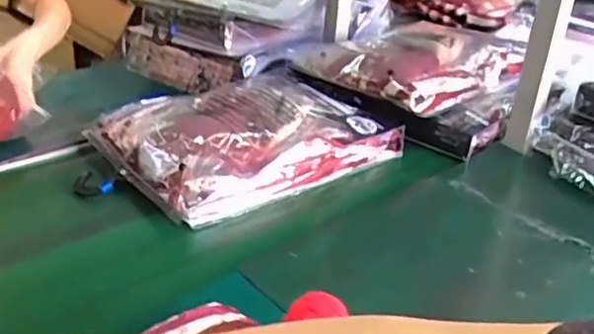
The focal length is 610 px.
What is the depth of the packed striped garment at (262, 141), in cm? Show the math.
Endpoints: (83, 133), (404, 143)
Physical span ≈ 51.4 cm
Span in the image = √((404 − 83)² + (143 − 133)²) = 321 px
Distance = focal length × physical span / span in the image = 610 × 51.4 / 321 = 97.7 cm
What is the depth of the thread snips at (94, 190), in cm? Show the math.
Endpoints: (74, 181), (112, 189)
Physical span ≈ 5.4 cm
Span in the image = √((112 − 74)² + (189 − 181)²) = 39 px
Distance = focal length × physical span / span in the image = 610 × 5.4 / 39 = 84.5 cm
